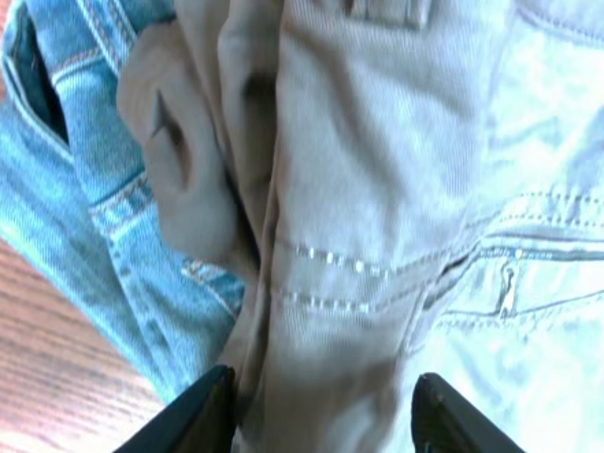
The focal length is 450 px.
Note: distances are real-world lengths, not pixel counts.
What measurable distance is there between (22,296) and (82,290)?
0.117 feet

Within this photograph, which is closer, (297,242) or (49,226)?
(297,242)

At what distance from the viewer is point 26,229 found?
0.192m

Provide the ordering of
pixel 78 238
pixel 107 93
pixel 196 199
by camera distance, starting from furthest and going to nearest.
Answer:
pixel 78 238
pixel 107 93
pixel 196 199

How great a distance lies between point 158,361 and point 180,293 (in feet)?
0.107

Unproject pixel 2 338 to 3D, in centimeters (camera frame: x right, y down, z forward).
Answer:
(-13.3, 5.0, 20.4)

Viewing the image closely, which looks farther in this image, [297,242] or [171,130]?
[171,130]

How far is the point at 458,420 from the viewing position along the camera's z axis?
68mm

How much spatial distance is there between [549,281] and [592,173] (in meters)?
0.050

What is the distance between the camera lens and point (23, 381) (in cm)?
20.6

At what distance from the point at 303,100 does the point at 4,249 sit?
0.167 metres

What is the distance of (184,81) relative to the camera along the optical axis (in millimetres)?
141

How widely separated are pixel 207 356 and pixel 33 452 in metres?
0.102

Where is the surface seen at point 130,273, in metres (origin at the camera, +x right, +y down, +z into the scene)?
(-0.068, 0.019, 0.181)

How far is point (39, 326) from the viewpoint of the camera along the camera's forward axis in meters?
0.205

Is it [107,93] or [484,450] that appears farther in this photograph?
[107,93]

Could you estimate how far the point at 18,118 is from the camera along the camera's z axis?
185mm

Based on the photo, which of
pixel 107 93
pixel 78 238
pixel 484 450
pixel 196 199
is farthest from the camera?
pixel 78 238

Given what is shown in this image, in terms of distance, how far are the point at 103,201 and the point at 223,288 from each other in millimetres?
56

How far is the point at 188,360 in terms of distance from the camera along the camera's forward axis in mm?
181

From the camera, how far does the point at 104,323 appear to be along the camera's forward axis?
19.1 cm

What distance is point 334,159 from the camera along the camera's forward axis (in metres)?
0.104

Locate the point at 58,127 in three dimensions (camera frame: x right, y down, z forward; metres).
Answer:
(-0.098, -0.040, 0.185)
